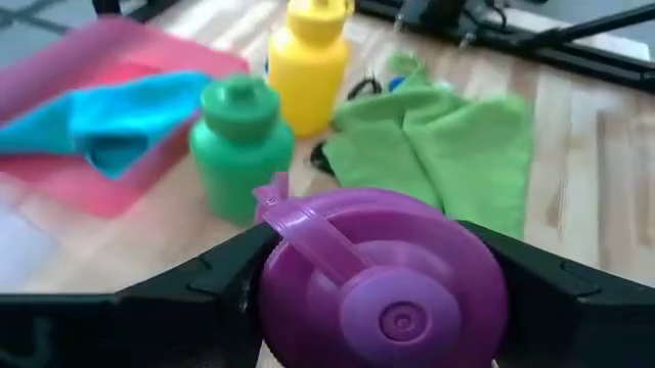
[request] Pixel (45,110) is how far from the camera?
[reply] That's 13.9 in.
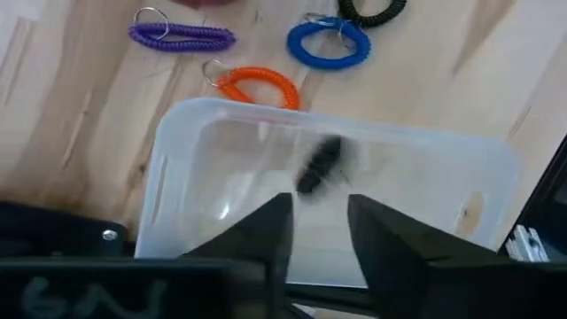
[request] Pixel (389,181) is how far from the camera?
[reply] That's 11.7 in.
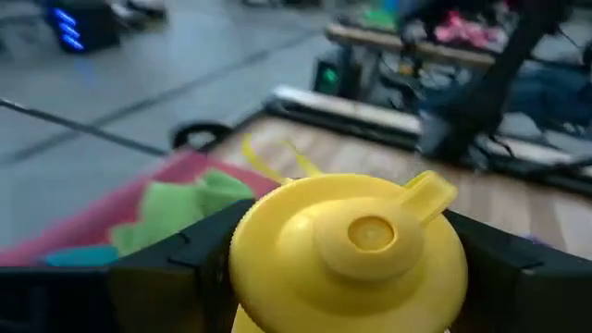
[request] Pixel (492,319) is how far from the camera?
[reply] That's 2.5 in.
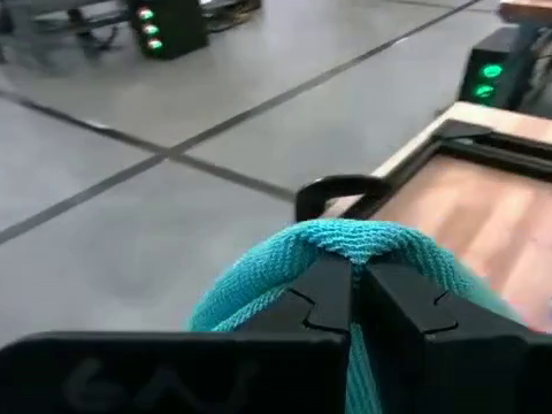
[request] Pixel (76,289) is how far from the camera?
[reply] That's 57.8 in.
